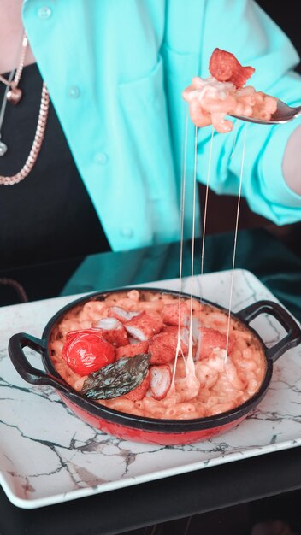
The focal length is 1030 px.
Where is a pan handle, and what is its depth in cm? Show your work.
Position in the image: (28, 367)
Endpoints: (11, 337), (69, 396)
Span in the image = √((69 - 11)² + (396 - 337)²) = 83 px
True span ≈ 5.8 cm
Distance from the camera = focal length × true span / span in the image = 1030 × 5.8 / 83 = 72.0 cm
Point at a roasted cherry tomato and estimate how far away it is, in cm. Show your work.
Position in the image: (86, 351)
Endpoints: (62, 348), (114, 355)
Span in the image = √((114 - 62)² + (355 - 348)²) = 52 px
True span ≈ 3.7 cm
Distance from the camera = focal length × true span / span in the image = 1030 × 3.7 / 52 = 73.3 cm
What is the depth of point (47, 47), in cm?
94.7
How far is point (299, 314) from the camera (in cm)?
88.6
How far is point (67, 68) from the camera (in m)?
0.96
